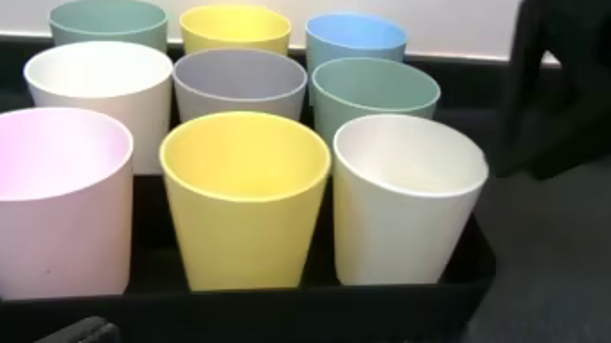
Prompt: Is the spot at (x=520, y=38) nearer the camera than the spot at (x=342, y=228), or is it the reverse?
Response: the spot at (x=520, y=38)

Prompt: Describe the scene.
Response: Nine cups in pastel colours stand in three rows in a black tray. They are pink, yellow, white, grey, green and blue, and all are open at the top. A pale surface is visible behind them, and a dark shape is at the right.

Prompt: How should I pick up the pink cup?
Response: Grip it gently by the rim or sides so it isn't squeezed out of shape or knocked into its neighbours.

Prompt: Check whether the distance from the camera to the spot at (x=433, y=97) is below 570mm. Answer yes or no.
Response: yes

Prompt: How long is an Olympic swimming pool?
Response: An Olympic swimming pool is 50 metres long.

Prompt: From where this photo was taken, how far away is the spot at (x=398, y=162)?
Response: ~302mm

Prompt: Tell me the distance between the camera and the black tray located at (x=194, y=316).
Response: ~264mm

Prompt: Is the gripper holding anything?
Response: No, the gripper doesn't appear to be holding anything.

